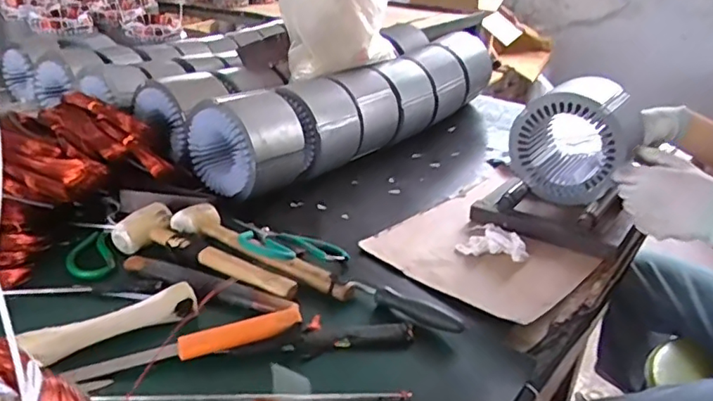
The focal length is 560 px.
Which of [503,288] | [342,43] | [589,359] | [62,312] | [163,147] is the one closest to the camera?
[62,312]

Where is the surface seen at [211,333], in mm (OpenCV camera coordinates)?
(-140, 128, 538)

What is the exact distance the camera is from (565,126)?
1109 mm

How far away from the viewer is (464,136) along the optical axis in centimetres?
124.2

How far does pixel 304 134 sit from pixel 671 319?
0.895 m

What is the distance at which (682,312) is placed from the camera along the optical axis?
1.172 metres

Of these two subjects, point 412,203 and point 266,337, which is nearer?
point 266,337

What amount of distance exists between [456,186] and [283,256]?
0.428 m

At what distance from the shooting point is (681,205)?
644 mm

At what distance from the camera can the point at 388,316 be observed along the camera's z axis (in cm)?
61.1

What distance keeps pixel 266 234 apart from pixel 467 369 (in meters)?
0.322

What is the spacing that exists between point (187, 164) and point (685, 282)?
41.23 inches

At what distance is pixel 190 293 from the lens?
58.6cm

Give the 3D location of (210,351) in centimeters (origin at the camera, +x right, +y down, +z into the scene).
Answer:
(-14.0, 14.4, 53.4)

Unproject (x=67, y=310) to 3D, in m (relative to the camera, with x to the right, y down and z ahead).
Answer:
(-0.316, 0.120, 0.610)

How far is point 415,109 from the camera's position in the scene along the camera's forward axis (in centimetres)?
115.3

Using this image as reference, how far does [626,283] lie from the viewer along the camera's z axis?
1.242 metres

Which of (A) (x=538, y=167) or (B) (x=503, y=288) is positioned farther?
(A) (x=538, y=167)

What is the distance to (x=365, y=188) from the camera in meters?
1.009

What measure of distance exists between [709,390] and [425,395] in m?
0.592

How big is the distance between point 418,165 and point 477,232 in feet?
1.046

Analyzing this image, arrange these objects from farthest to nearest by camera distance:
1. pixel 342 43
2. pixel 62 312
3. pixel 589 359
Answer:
1. pixel 589 359
2. pixel 342 43
3. pixel 62 312

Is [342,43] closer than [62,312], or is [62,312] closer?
[62,312]
